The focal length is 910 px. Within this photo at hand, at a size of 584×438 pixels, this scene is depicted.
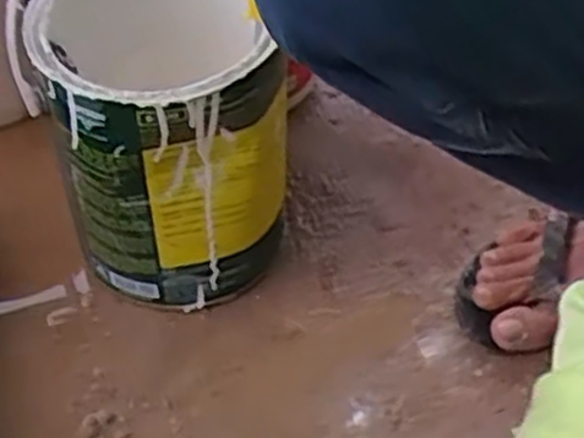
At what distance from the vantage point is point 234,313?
0.66 metres

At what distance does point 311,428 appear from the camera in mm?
599

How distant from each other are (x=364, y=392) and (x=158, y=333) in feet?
0.50

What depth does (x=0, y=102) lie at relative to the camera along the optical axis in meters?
0.76

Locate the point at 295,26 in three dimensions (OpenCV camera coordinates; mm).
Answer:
(1, -73, 345)

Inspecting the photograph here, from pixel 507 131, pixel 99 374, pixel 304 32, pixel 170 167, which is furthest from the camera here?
pixel 99 374

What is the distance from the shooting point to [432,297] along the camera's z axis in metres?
0.67

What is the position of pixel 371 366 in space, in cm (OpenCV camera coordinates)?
(5.5, 10.1, 62.9)

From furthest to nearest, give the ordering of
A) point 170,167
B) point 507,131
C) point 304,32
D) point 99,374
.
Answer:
point 99,374, point 170,167, point 507,131, point 304,32

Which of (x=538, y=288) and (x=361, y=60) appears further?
(x=538, y=288)

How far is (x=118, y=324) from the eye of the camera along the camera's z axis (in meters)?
0.66

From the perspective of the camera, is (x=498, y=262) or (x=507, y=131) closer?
(x=507, y=131)

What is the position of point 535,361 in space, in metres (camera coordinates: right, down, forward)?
(0.166, 0.097, 0.630)

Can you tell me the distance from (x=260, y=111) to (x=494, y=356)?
9.43 inches

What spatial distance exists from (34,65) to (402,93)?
268 mm

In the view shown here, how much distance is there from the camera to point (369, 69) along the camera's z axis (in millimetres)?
348

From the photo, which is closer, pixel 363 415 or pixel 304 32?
pixel 304 32

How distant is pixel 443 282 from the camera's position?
67.9cm

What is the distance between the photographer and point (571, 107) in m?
0.38

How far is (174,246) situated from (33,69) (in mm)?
150

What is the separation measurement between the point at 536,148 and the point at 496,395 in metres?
0.24

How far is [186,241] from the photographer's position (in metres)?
0.61

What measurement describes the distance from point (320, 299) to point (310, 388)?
73 millimetres
